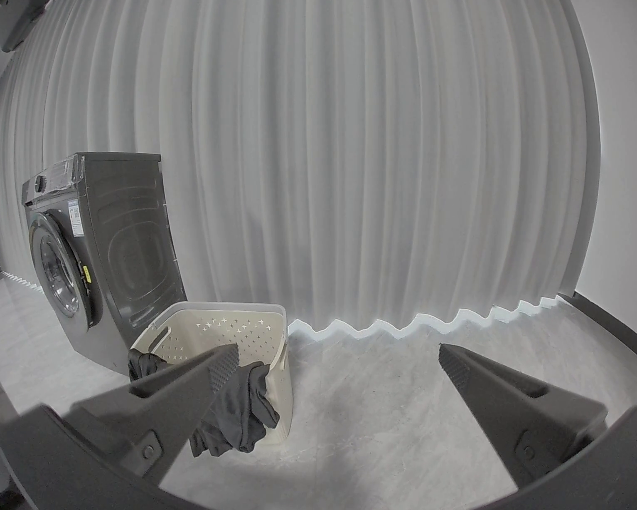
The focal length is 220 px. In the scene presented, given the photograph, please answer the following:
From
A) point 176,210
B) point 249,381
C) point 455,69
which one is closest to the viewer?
point 249,381

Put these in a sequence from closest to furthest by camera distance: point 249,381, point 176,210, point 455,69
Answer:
point 249,381 → point 455,69 → point 176,210

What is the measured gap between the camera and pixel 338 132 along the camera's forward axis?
73.0cm

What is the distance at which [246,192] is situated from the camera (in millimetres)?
831

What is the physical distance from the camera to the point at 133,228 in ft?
2.135

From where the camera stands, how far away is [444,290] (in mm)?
897

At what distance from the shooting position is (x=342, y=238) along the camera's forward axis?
856 millimetres

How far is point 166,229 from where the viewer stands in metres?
0.840

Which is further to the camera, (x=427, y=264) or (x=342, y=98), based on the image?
(x=427, y=264)

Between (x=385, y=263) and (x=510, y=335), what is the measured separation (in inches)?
30.38

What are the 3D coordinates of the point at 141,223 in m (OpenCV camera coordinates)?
(-0.676, -0.106, 0.690)

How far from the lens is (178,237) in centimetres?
88.5

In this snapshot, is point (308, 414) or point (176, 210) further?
point (176, 210)

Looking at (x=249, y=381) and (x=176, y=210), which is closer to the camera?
(x=249, y=381)

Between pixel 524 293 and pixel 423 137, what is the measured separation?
103.5 cm

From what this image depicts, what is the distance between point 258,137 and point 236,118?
0.166 metres

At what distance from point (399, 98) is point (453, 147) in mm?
285

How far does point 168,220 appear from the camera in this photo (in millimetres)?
840

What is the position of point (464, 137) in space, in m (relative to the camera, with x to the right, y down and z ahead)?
(0.564, -0.453, 0.658)

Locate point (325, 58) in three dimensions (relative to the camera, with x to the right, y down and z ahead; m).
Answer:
(0.014, -0.706, 0.597)

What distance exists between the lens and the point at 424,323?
3.294ft

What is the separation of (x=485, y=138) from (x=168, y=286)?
4.827 feet

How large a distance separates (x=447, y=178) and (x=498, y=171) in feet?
0.858
